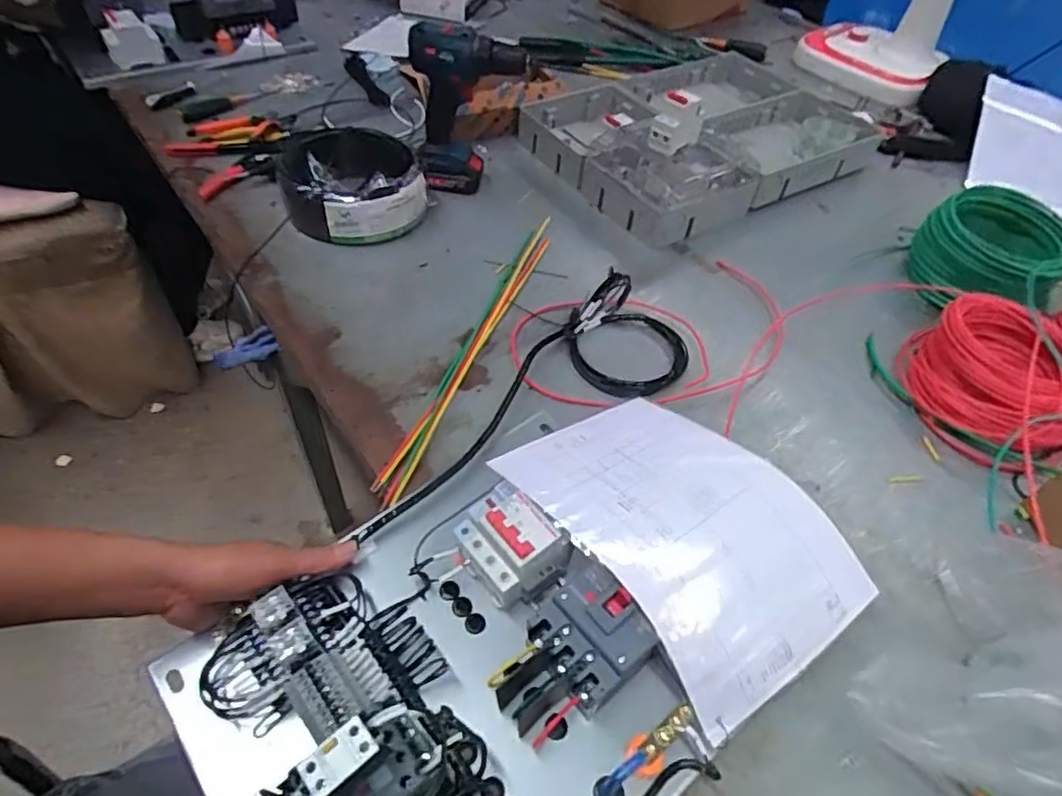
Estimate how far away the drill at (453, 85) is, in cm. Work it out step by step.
Edges: (463, 24), (463, 194)
Actual span ≈ 23.6 cm
Span in the image = 194 − 24 = 170 px
Focal length ≈ 640 px
Depth = focal length × actual span / span in the image = 640 × 23.6 / 170 = 88.8 cm
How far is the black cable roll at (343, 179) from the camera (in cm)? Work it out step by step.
Edges: (277, 183), (426, 183)
Actual span ≈ 20.7 cm
Span in the image = 426 − 277 = 149 px
Depth = focal length × actual span / span in the image = 640 × 20.7 / 149 = 88.9 cm
